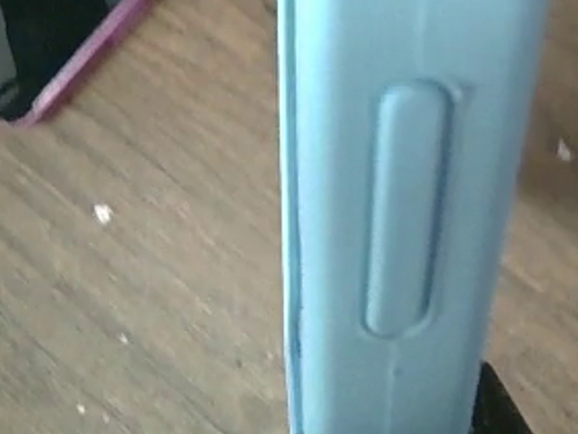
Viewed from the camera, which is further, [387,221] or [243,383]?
[243,383]

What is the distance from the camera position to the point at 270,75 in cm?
20.2

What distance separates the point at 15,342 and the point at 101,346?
0.032 m

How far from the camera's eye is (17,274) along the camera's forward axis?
252 mm

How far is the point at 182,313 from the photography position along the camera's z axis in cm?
22.7

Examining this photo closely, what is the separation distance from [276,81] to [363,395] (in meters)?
0.156

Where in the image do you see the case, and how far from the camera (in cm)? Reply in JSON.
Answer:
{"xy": [385, 17], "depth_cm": 3.7}

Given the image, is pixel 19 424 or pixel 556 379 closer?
pixel 556 379

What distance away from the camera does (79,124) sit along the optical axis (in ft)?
0.763

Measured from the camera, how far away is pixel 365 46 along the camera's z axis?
0.038m

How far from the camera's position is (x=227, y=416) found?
225mm

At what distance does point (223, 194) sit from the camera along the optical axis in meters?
0.214

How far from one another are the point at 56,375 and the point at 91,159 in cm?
6.6

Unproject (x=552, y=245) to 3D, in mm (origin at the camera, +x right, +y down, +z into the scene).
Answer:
(59, 7, 175)

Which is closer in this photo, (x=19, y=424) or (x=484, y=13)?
(x=484, y=13)

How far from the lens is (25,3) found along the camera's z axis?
0.225 metres

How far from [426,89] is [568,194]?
0.472 feet

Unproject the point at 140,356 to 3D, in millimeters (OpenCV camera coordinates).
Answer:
(-40, 38, 235)
